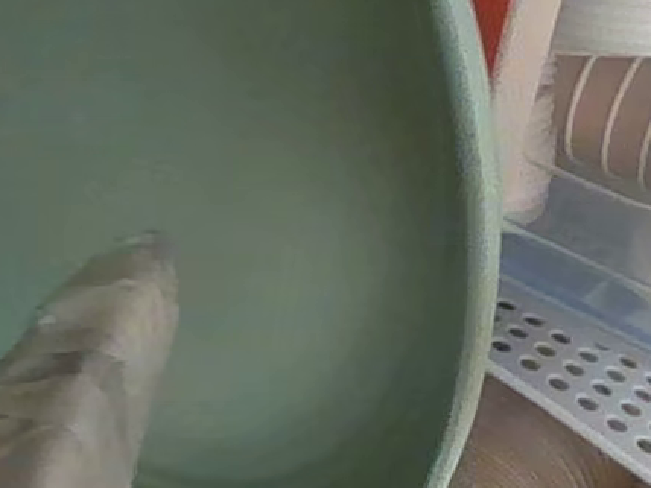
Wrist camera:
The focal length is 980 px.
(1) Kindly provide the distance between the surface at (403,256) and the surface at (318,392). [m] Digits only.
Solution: 0.043
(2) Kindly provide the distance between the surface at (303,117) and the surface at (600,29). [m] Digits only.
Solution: 0.222
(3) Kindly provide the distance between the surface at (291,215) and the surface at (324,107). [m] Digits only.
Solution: 0.023
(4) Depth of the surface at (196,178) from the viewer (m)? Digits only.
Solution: 0.170
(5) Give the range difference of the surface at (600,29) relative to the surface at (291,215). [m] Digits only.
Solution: 0.179
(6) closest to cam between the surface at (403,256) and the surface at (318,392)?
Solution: surface at (403,256)
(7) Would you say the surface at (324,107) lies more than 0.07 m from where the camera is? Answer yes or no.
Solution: Yes.
